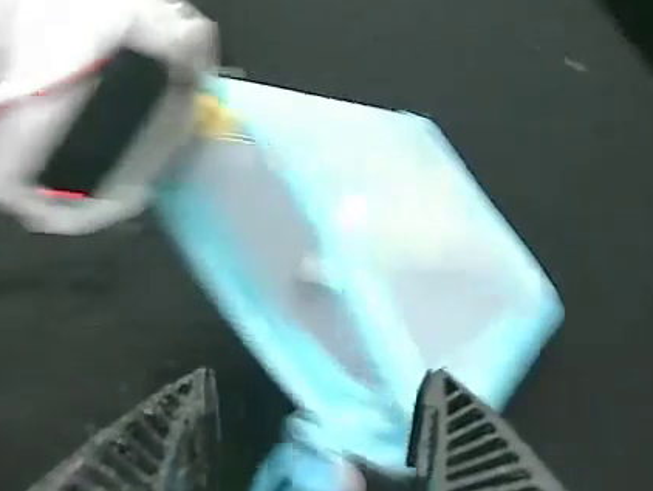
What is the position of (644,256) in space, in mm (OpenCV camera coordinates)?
(176, 7, 405)

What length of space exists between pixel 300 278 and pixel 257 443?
0.339 ft

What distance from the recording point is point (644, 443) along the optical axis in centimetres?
34.7

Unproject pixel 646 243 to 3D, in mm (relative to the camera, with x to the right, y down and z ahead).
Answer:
(179, 0, 410)

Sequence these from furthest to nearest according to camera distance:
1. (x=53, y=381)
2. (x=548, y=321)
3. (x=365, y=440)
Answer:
(x=548, y=321), (x=53, y=381), (x=365, y=440)

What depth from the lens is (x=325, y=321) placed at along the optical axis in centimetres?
21.3

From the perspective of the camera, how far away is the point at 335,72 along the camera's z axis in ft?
1.298

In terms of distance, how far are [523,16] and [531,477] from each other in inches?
16.64

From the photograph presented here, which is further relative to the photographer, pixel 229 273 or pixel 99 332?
pixel 99 332

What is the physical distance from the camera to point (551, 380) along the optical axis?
1.138 ft

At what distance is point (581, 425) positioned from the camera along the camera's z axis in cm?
34.0

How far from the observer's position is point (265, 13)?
399mm

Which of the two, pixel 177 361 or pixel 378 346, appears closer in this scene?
pixel 378 346

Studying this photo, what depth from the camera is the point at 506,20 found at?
1.516 ft

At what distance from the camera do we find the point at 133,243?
30.8 cm

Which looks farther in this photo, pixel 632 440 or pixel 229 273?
pixel 632 440

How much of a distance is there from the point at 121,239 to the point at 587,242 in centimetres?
25.0

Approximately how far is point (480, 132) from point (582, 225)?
0.251ft

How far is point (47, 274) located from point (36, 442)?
7.0cm

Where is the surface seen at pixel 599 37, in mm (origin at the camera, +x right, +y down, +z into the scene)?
(178, -135, 483)

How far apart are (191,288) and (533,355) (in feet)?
0.558

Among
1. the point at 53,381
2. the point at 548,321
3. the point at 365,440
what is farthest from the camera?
the point at 548,321

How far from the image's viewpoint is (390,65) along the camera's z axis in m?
0.411
